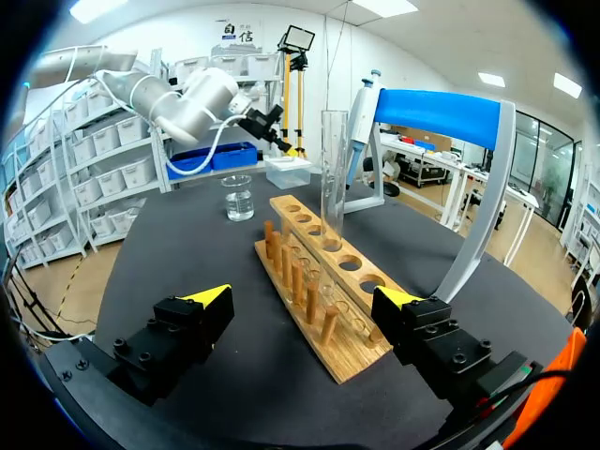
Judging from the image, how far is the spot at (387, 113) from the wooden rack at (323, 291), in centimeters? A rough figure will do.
approx. 29 cm

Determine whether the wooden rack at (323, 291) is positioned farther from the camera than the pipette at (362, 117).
no

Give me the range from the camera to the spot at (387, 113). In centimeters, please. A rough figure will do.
approx. 28 cm

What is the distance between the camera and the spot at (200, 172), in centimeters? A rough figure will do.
approx. 154 cm

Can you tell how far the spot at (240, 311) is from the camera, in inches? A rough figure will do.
approx. 8 in

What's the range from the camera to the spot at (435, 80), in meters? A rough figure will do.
approx. 2.94 m

